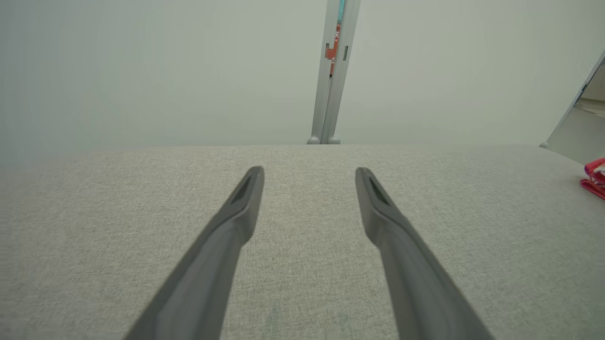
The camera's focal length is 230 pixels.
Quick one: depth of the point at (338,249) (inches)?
About 8.2in.

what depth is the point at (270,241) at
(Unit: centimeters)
About 20.9cm.

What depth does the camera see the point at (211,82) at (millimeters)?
About 580mm.

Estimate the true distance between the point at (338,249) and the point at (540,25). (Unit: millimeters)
About 952mm.

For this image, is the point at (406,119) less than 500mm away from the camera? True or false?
False.

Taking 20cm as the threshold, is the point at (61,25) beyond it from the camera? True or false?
True.

